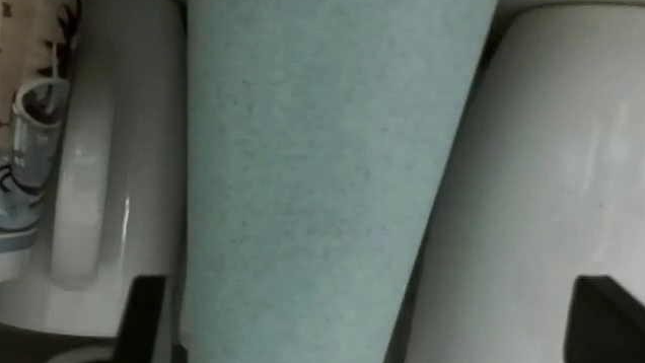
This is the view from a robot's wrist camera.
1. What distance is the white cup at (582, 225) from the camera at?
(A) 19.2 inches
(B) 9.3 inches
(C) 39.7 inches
(B) 9.3 inches
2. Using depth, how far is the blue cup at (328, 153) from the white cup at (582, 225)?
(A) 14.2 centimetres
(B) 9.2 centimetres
(B) 9.2 centimetres
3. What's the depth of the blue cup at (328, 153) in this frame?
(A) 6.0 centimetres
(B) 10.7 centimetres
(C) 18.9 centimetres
(C) 18.9 centimetres
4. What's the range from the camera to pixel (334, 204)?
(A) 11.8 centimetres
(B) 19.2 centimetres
(B) 19.2 centimetres
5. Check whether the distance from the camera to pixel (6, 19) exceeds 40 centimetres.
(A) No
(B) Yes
(A) No
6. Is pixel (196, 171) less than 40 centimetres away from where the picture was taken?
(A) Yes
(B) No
(A) Yes
